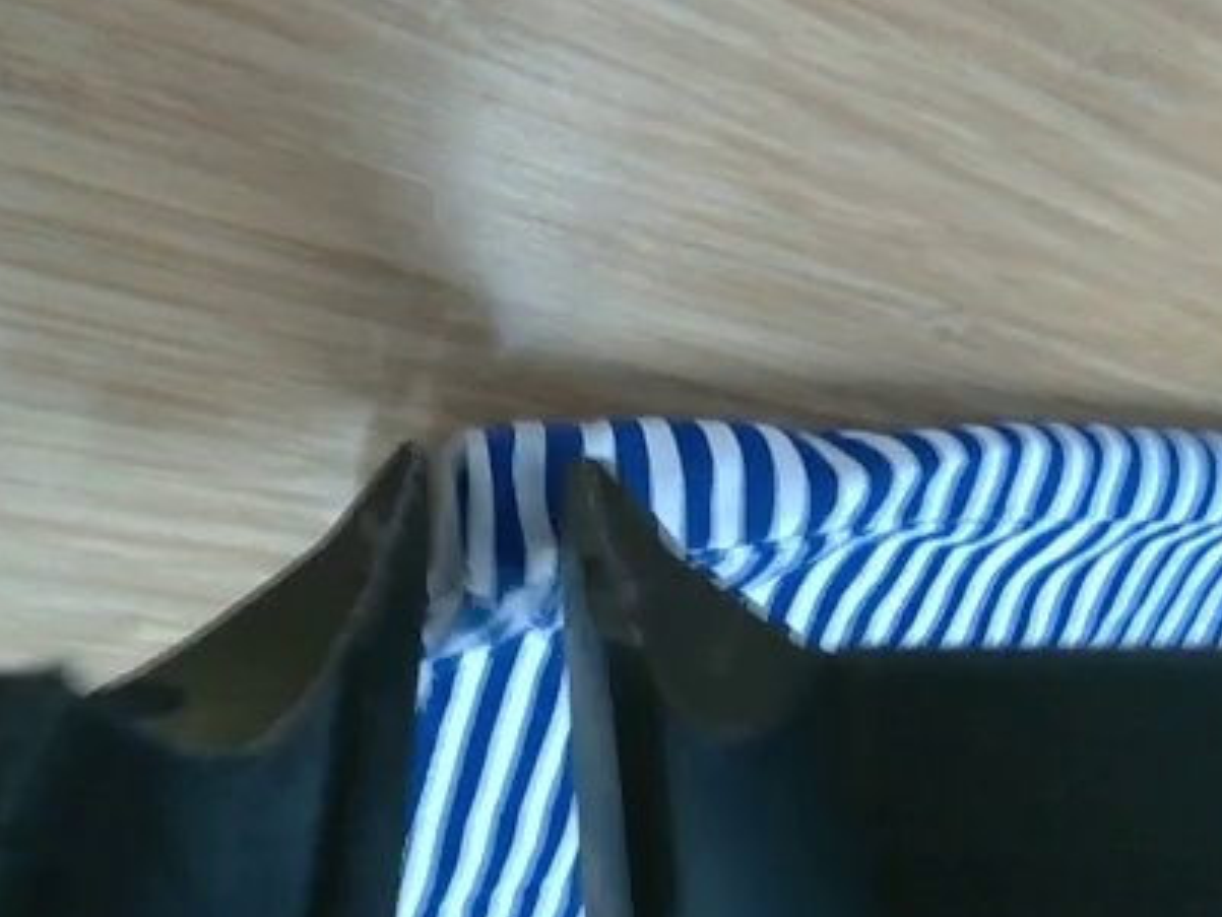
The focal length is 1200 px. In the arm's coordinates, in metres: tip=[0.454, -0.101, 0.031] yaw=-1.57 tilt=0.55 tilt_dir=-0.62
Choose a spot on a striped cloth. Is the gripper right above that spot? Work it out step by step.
Striped cloth: at (1077, 531)
Going straight down, the gripper lands at: (461, 409)
Offset right in the image ≈ 0.107 m
Offset up in the image ≈ -0.039 m
Image right, in the arm's axes = (cos(yaw), sin(yaw)) = (cos(-1.57), sin(-1.57)) = (0.001, -1.000)
Image up, in the arm's axes = (-sin(yaw), cos(yaw)) = (1.000, 0.001)
Move = offset right * image right + offset up * image up = 0.107 * (0.001, -1.000) + (-0.039) * (1.000, 0.001) = (-0.039, -0.107) m
Target = tip + move = (0.454, -0.101) + (-0.039, -0.107) = (0.415, -0.208) m
Length of the move = sqrt((-0.039)^2 + (-0.107)^2) = 0.114 m
Lined up (within 0.02 m)? 0.114 >= 0.02, so no
